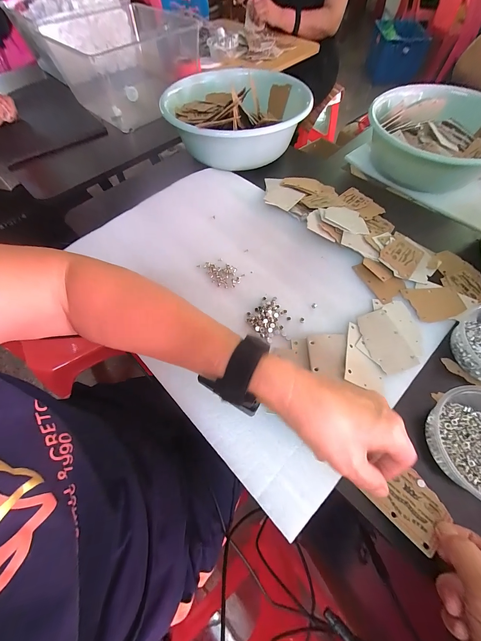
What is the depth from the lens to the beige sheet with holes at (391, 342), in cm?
32.6
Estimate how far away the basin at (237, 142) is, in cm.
53.1
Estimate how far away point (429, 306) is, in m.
0.357
